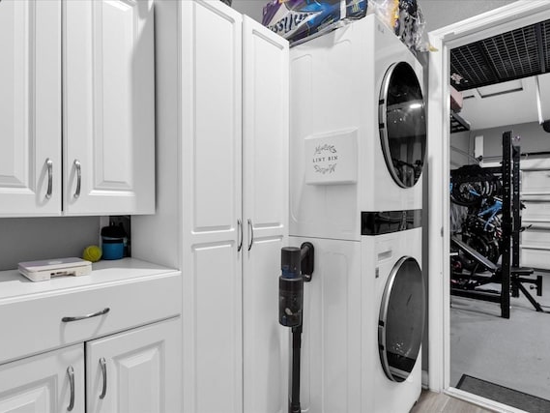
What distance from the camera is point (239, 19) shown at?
143 cm

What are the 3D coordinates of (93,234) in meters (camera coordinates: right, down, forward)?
(-0.83, 0.13, 1.43)

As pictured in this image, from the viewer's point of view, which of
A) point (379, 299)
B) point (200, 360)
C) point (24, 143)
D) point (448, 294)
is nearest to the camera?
point (24, 143)

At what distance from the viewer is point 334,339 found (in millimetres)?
1552

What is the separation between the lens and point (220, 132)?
135 cm

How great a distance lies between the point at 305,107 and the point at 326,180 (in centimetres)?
42

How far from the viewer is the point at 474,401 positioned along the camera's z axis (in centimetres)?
197

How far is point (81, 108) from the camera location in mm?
1098

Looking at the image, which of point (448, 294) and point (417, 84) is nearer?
point (417, 84)

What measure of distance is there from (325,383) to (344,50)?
162 cm

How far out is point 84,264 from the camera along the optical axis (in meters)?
1.12

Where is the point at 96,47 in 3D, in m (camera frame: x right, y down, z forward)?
(-0.65, -0.57, 1.13)

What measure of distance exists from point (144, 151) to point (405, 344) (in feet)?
5.42

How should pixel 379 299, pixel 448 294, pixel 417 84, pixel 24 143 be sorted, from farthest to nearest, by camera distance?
pixel 448 294 → pixel 417 84 → pixel 379 299 → pixel 24 143

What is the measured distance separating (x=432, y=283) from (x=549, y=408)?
0.94m

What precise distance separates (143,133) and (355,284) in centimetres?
114

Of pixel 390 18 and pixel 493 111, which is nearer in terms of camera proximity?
pixel 390 18

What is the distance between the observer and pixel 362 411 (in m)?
1.45

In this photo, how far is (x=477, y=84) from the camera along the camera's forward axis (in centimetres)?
355

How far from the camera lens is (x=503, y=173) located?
3.49 metres

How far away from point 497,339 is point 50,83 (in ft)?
12.2

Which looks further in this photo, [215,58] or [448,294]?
[448,294]

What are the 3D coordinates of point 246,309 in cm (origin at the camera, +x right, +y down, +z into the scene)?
(-13, 47, 144)
